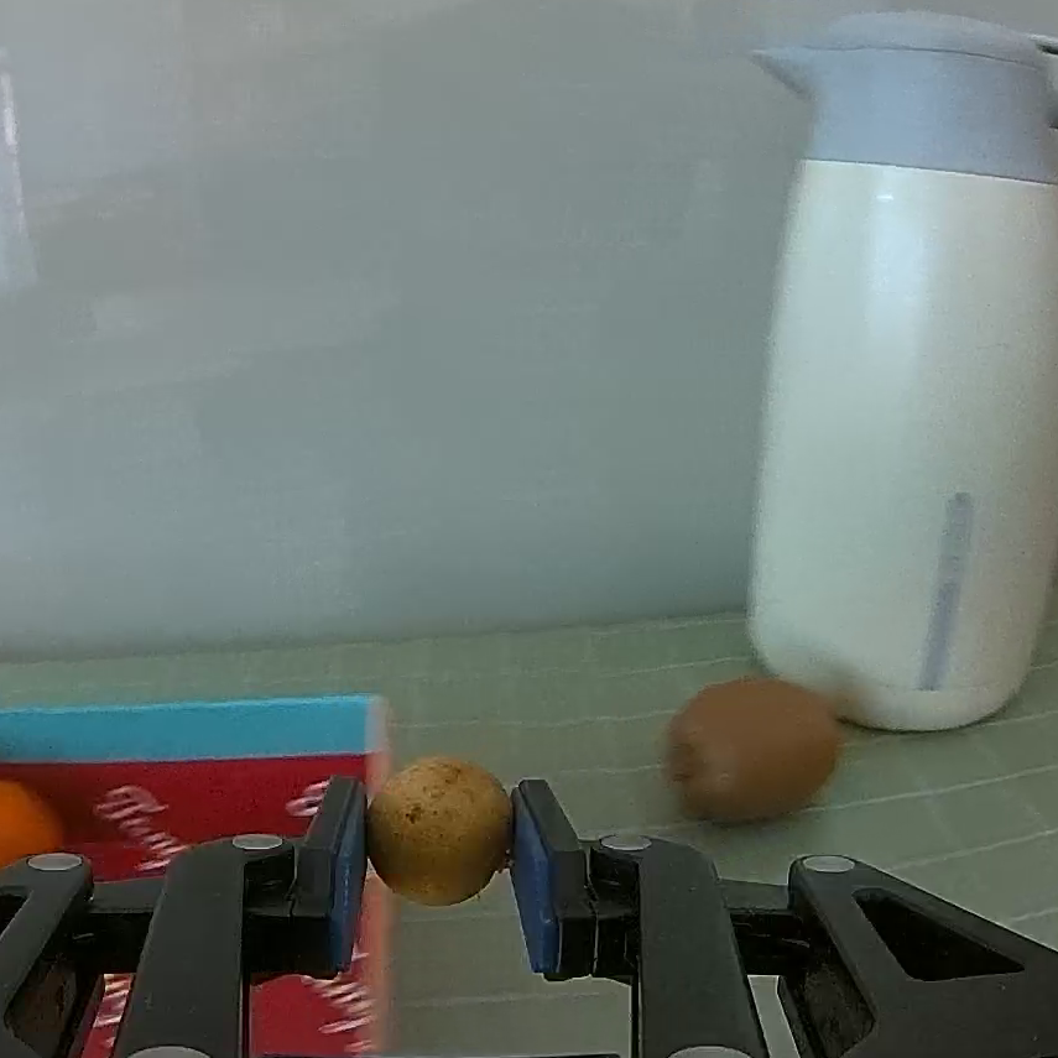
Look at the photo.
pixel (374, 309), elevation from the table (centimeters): 14.3
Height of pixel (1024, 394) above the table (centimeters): 13.3
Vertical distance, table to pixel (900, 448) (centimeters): 11.2
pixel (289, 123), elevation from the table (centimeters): 22.8
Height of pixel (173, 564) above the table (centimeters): 3.0
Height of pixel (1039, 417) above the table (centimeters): 12.4
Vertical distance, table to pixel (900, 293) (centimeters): 16.3
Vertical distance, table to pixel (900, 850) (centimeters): 0.0
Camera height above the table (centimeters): 20.9
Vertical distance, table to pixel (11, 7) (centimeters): 31.0
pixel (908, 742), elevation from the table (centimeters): 0.0
